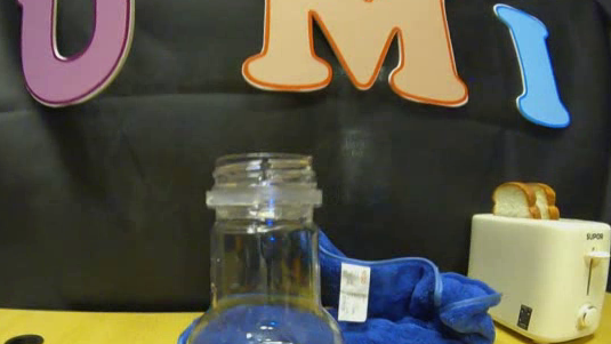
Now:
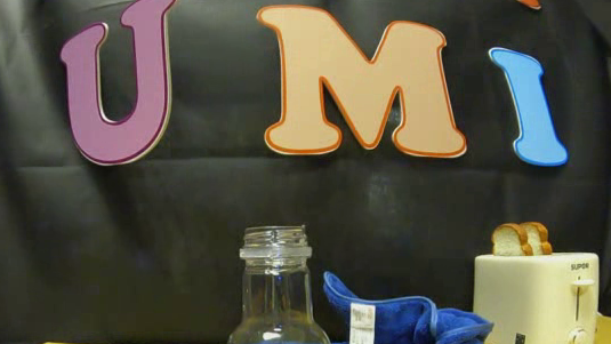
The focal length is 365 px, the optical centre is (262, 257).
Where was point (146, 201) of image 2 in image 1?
[101, 144]
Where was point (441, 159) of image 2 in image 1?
[441, 107]
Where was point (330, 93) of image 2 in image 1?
[321, 27]
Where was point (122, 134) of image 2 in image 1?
[76, 70]
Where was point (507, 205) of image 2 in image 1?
[507, 163]
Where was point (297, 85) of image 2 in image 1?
[283, 17]
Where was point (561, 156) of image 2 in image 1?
[563, 118]
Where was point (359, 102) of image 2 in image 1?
[352, 39]
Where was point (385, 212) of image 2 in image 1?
[377, 160]
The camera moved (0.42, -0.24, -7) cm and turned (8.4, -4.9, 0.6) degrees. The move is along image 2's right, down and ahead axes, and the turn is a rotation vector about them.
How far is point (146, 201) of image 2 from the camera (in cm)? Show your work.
Match in image 1: (101, 144)
Lens distortion: too large to triangulate
Estimated depth ≈ 52.3 cm
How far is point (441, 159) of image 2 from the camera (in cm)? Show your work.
Match in image 1: (441, 107)
Lens distortion: too large to triangulate
Estimated depth ≈ 51.4 cm
